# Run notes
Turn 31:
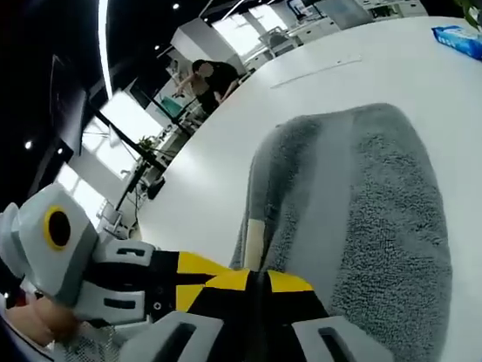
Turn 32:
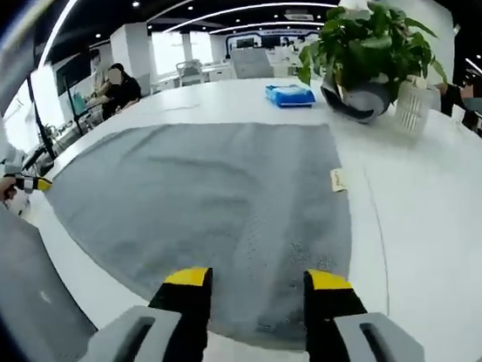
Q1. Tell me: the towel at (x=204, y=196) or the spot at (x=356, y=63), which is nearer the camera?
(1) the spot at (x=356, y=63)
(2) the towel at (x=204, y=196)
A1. 2

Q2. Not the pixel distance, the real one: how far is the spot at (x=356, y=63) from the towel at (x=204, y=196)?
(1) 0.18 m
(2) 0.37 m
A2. 2

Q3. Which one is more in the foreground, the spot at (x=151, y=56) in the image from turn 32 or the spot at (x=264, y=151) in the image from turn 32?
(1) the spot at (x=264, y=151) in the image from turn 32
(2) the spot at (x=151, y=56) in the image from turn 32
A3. 1

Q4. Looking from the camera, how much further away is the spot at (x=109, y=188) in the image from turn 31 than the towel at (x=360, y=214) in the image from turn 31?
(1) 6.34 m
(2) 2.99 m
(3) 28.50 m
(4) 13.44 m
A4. 2

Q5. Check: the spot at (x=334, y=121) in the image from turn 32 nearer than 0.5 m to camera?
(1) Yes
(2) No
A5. 1

